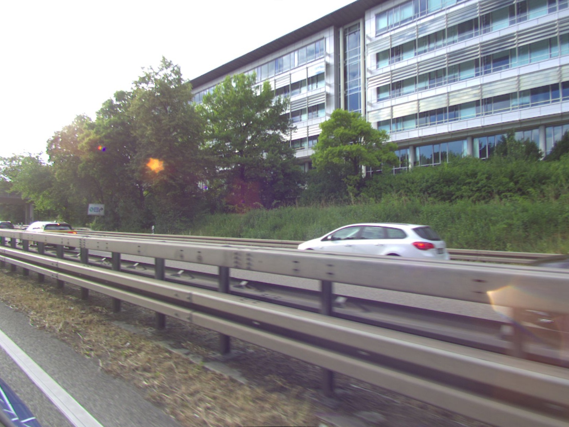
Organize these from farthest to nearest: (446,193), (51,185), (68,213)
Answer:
1. (68,213)
2. (51,185)
3. (446,193)

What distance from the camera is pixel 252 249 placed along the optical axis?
1733 centimetres

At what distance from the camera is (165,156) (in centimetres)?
2736

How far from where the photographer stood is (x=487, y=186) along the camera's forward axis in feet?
62.7

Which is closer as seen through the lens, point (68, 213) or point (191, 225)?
point (191, 225)

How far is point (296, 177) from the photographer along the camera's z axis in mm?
32134

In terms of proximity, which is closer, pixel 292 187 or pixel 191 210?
pixel 191 210

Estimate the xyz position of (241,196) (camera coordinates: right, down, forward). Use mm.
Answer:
(-4173, -1594, 34395)

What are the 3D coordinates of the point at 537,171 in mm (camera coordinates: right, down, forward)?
(12798, -2076, 18058)

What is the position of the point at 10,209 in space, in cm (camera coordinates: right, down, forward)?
(-5472, -69, 7026)

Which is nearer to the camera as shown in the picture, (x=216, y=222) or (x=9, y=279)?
(x=9, y=279)

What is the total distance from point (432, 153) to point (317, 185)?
1307 centimetres

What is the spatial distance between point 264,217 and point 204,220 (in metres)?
7.35

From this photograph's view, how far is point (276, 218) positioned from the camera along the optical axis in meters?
23.1

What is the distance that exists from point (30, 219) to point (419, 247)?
239 ft

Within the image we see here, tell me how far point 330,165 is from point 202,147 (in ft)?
35.3

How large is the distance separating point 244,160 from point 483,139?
21290mm

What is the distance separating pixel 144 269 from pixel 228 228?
12030mm

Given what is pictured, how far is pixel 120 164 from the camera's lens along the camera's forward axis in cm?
3174

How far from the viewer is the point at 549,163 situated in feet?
60.7

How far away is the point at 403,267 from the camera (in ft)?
29.3

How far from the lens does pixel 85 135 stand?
3058 centimetres

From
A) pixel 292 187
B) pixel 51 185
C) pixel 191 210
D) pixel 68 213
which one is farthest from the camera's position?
pixel 68 213
